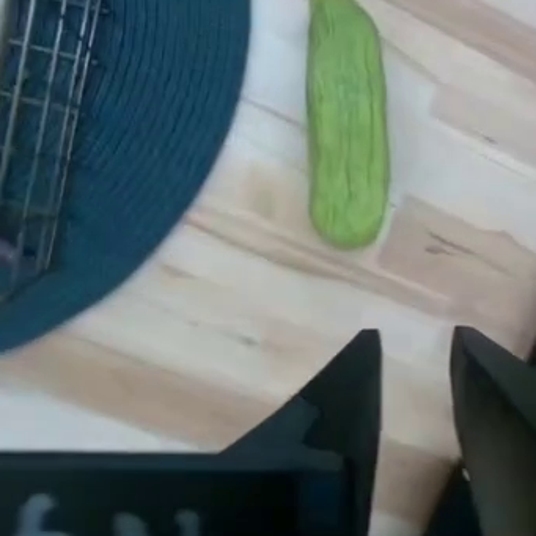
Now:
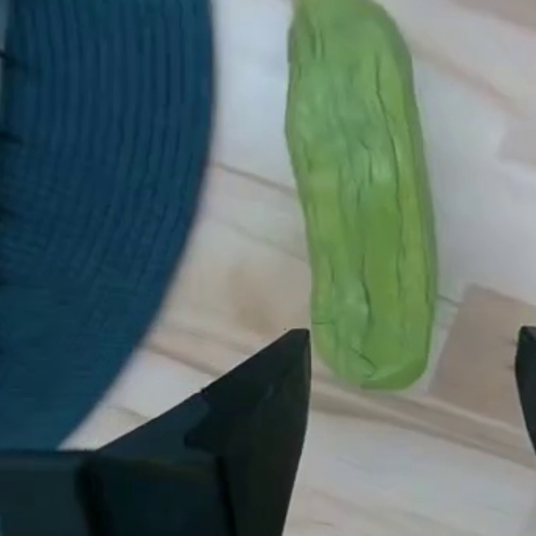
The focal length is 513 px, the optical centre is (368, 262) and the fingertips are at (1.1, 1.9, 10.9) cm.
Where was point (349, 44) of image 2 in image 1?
[350, 30]
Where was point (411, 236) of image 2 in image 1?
[377, 152]
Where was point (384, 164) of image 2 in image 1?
[365, 104]
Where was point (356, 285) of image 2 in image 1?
[342, 175]
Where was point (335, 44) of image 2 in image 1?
[341, 29]
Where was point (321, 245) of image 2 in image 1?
[324, 149]
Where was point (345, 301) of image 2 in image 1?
[335, 184]
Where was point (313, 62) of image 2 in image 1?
[327, 37]
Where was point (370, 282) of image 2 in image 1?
[351, 174]
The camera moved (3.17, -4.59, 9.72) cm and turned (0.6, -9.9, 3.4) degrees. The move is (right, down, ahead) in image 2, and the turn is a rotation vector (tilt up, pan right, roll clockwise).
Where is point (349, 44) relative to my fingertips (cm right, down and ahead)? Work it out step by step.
In image 1: (350, 30)
Lens distortion: small
Corrected for the turn = (350, 30) rotated by (-0.6, 9.9, -3.4) degrees = (425, 34)
Disparity in x = 425 - 349 = 76 px
Pixels from centre = 425 - 368 = 57 px
Depth = (focal length * move right - pixels from centre * move ahead) / disparity = (513 * 3.17 - 57 * 9.72) / 76 = (1626.21 - 554.04) / 76 = 1072.17 / 76 = 14.1 cm
Right of the camera = (x - centre x) * depth / focal length = (349 - 368) * 14.1 / 513 = -0.5 cm
Down from the camera = (y - centre y) * depth / focal length = (44 - 262) * 14.1 / 513 = -6.0 cm
Offset = (right, down, depth) - fingertips = (-0.5, -6.0, 14.1) - (1.1, 1.9, 10.9) = (-1.6, -7.9, 3.2) cm
Between the fingers? no
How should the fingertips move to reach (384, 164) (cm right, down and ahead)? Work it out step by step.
In image 1: (365, 104)
Lens distortion: small
Corrected for the turn = (365, 104) rotated by (-0.6, 9.9, -3.4) degrees = (445, 106)
Disparity in x = 445 - 384 = 61 px
Pixels from centre = 445 - 368 = 77 px
Depth = (focal length * move right - pixels from centre * move ahead) / disparity = (513 * 3.17 - 77 * 9.72) / 61 = (1626.21 - 748.44) / 61 = 877.77 / 61 = 14.4 cm
Right of the camera = (x - centre x) * depth / focal length = (384 - 368) * 14.4 / 513 = 0.4 cm
Down from the camera = (y - centre y) * depth / focal length = (164 - 262) * 14.4 / 513 = -2.8 cm
Offset = (right, down, depth) - fingertips = (0.4, -2.8, 14.4) - (1.1, 1.9, 10.9) = (-0.7, -4.7, 3.5) cm
Between the fingers? no
